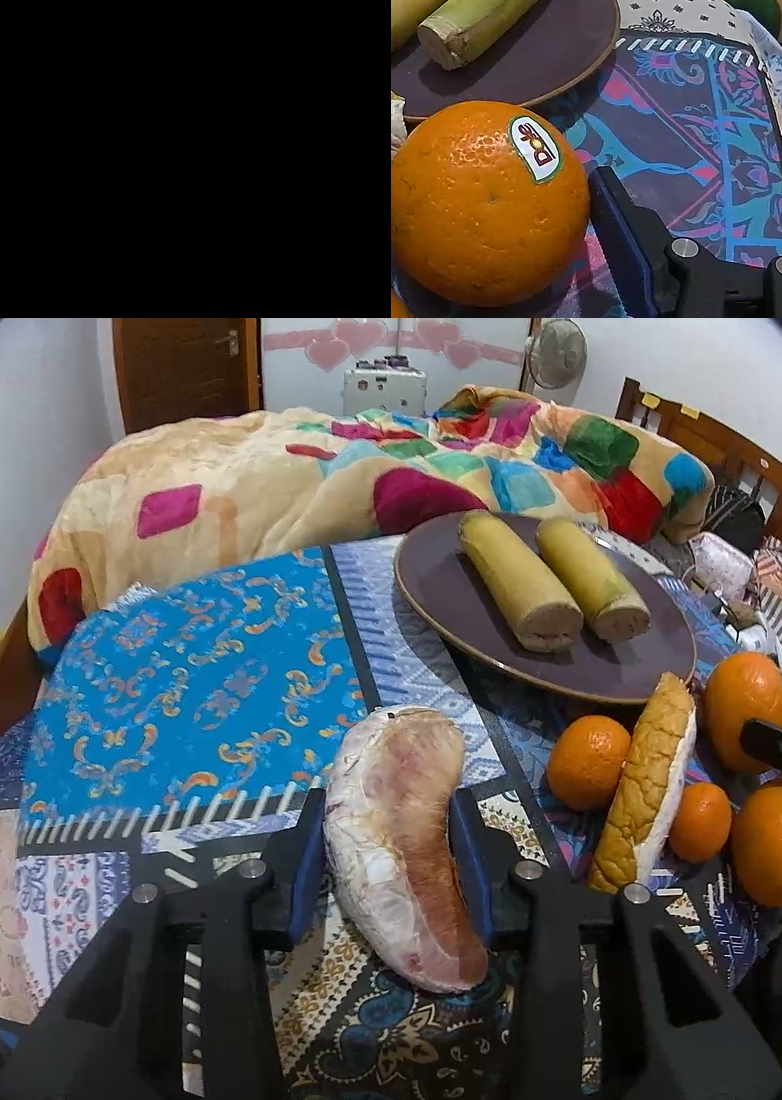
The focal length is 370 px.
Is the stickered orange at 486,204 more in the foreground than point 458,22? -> yes
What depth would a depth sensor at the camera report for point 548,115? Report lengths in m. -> around 0.183 meters
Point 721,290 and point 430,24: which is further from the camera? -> point 430,24
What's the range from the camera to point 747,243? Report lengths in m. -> around 0.154 meters
